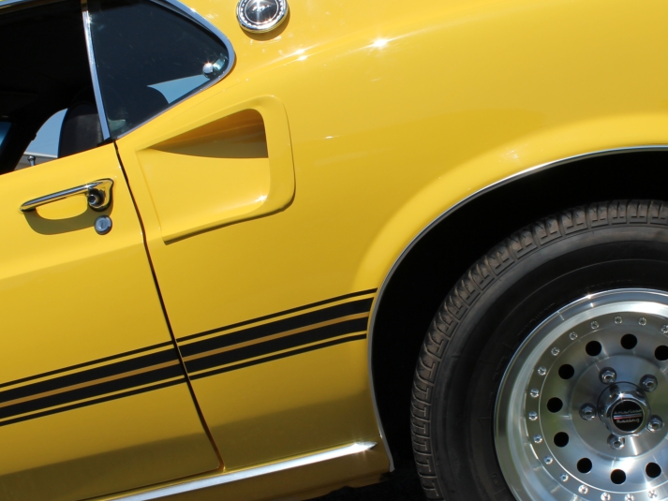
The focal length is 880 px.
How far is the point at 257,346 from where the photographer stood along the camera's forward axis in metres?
1.87

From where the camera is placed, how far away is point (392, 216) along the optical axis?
5.94 feet

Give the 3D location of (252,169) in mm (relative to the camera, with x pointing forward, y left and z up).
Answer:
(1845, 169, 168)

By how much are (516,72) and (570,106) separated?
128 millimetres

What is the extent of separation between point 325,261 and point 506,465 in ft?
1.91

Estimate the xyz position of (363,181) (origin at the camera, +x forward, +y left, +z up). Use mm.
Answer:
(1805, -60, 142)

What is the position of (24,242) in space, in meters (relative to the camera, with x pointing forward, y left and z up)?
(1.90, 0.66, 0.02)

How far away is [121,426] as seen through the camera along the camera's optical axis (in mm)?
1926

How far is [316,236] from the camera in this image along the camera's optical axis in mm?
1818

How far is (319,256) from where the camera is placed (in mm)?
1826

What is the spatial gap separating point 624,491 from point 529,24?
1.02 m

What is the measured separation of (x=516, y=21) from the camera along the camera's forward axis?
1814 mm

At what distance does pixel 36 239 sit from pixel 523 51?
109 cm

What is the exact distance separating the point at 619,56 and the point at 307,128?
2.14 ft

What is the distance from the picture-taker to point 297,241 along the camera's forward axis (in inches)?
71.6

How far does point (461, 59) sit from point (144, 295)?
0.82 metres

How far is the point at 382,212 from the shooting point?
5.94ft

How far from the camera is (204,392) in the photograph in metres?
1.90
